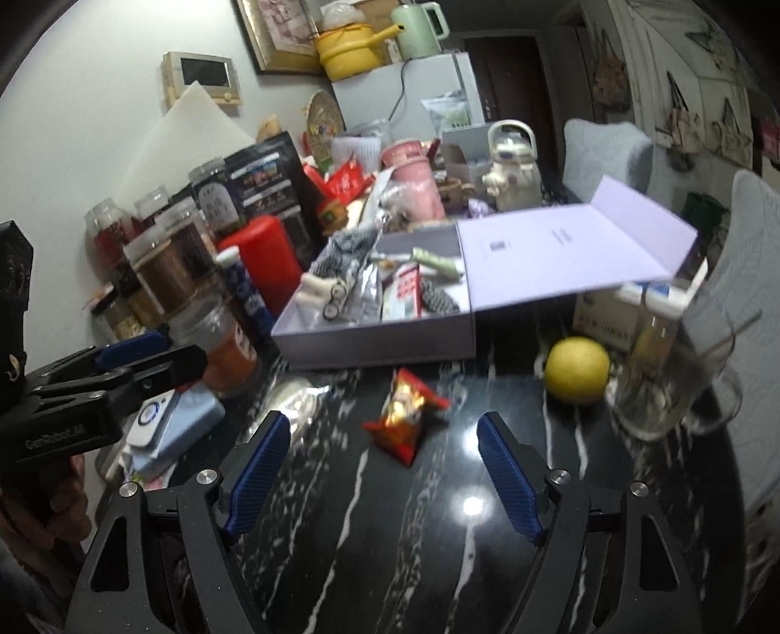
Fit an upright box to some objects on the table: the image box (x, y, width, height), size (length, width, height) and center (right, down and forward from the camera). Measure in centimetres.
yellow lemon: [545, 337, 65, 68], [5.3, 4.1, 5.4], [15.5, 5.2, 21.3] cm
red gold candy wrapper: [363, 369, 87, 97], [6.3, 4.8, 3.4], [1.4, 8.6, 24.2] cm

